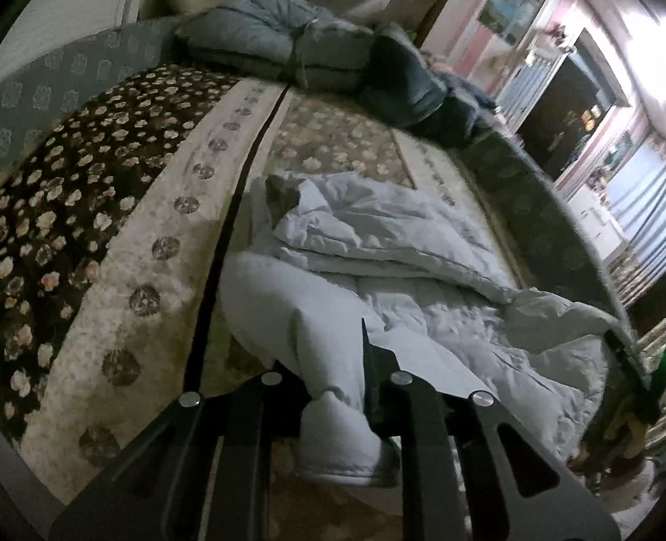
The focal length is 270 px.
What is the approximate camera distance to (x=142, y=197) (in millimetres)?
374

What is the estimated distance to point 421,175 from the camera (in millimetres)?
769

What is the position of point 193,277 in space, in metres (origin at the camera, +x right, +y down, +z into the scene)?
(-0.189, 0.010, 0.333)

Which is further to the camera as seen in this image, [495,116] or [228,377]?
[495,116]

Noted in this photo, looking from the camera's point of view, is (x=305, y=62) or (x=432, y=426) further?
(x=305, y=62)

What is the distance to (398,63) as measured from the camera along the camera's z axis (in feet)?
2.58

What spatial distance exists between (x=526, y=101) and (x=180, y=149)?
2.76m

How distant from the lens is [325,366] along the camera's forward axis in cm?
8.0

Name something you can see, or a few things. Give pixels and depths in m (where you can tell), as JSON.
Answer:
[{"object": "pale blue padded jacket", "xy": [420, 267]}, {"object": "patterned bed cover", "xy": [131, 262], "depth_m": 0.304}]

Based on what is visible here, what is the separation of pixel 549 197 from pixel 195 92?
120.3 centimetres

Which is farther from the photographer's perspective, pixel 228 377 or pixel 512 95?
pixel 512 95

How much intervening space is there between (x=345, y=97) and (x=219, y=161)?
0.76m

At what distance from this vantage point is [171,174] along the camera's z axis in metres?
0.43

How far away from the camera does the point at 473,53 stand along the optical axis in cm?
137.2

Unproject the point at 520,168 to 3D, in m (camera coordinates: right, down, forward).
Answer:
(0.704, -0.378, 0.773)

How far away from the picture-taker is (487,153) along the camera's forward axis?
92.2 cm

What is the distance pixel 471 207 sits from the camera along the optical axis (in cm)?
77.0

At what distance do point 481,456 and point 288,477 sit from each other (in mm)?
219
